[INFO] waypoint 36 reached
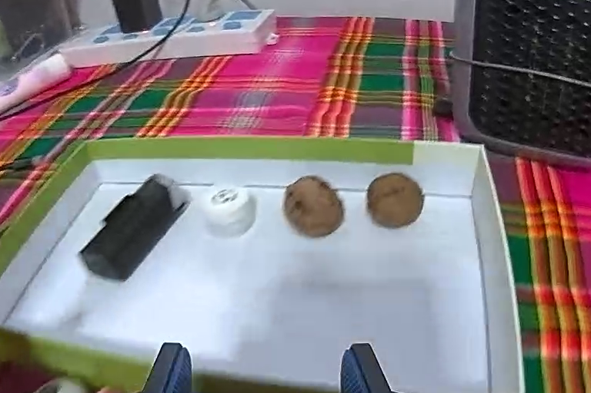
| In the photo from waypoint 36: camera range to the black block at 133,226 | 24.3 centimetres |
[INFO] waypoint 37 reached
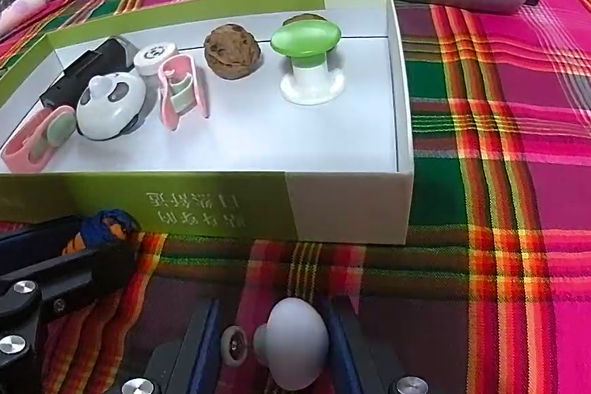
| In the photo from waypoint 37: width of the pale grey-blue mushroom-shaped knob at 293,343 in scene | 1.9 centimetres |
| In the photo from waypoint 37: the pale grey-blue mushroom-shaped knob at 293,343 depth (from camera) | 10.4 centimetres |
